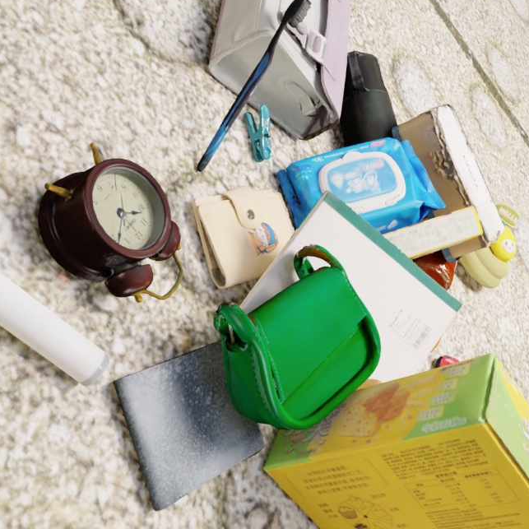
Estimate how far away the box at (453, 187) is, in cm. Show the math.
Opposite edges: (422, 113), (479, 249)
Real span: about 16.8 cm
Span in the image = sqrt((479 - 422)^2 + (249 - 113)^2) = 147 px
Focal length: about 750 px
Depth = focal length * real span / span in the image = 750 * 16.8 / 147 = 85.7 cm
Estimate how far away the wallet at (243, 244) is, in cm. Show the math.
Opposite edges: (232, 189), (257, 278)
Real span: about 8.5 cm
Span in the image = sqrt((257 - 232)^2 + (278 - 189)^2) = 92 px
Depth = focal length * real span / span in the image = 750 * 8.5 / 92 = 69.3 cm
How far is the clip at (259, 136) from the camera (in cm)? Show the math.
Opposite edges: (247, 110), (260, 161)
Real span: about 5.3 cm
Span in the image = sqrt((260 - 247)^2 + (161 - 110)^2) = 53 px
Depth = focal length * real span / span in the image = 750 * 5.3 / 53 = 75.0 cm
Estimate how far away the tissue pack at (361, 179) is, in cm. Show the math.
Opposite edges: (289, 210), (426, 171)
Real span: about 14.4 cm
Span in the image = sqrt((426 - 289)^2 + (210 - 171)^2) = 142 px
Depth = focal length * real span / span in the image = 750 * 14.4 / 142 = 76.1 cm
